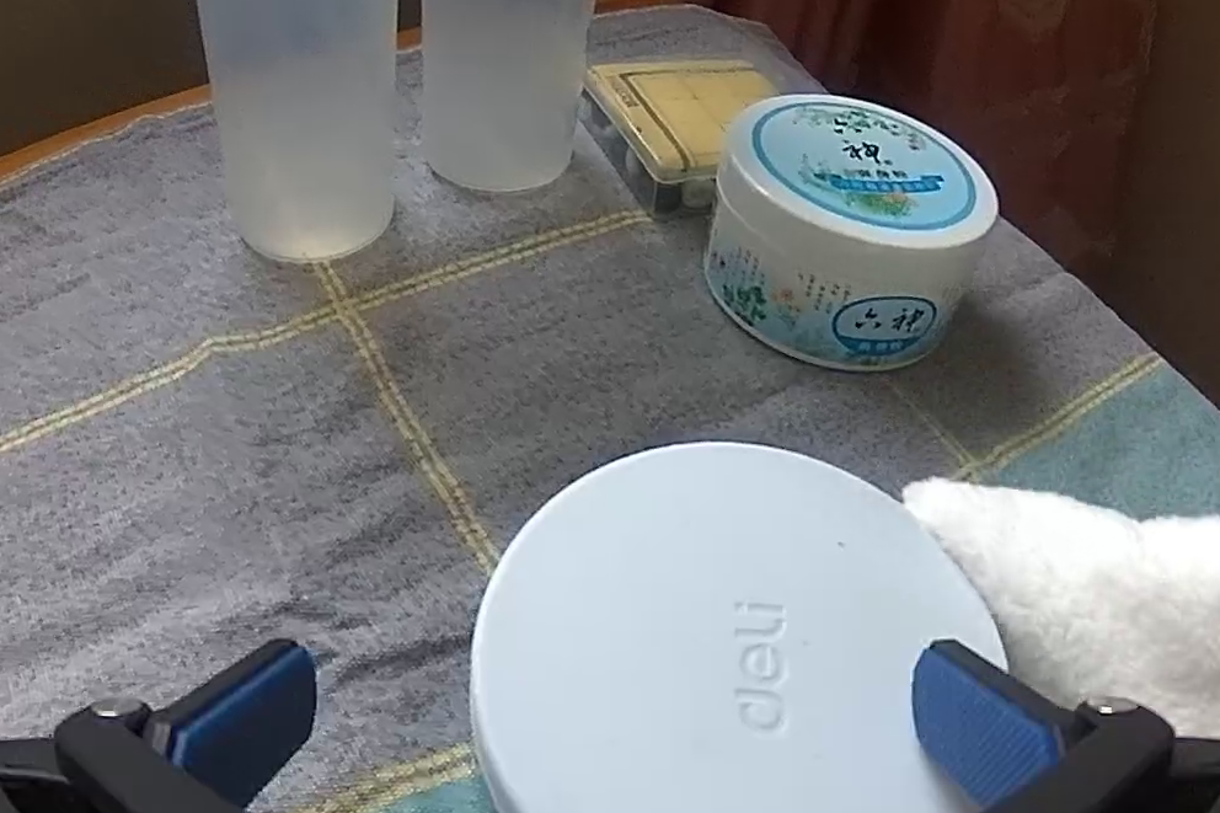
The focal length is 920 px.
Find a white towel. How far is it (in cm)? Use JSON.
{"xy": [1215, 622], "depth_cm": 14.5}
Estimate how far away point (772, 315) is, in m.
0.299
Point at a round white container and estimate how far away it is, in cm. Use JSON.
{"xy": [854, 223], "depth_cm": 26.9}
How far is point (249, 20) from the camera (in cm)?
23.6
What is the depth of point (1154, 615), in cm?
15.2
